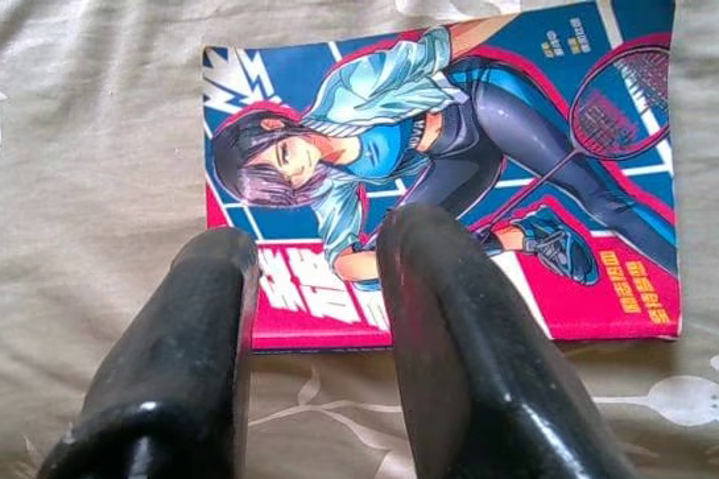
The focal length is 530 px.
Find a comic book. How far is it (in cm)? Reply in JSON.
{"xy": [524, 122], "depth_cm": 24.0}
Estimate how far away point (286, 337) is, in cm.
25.5
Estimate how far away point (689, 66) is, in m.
0.238
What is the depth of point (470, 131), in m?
0.244
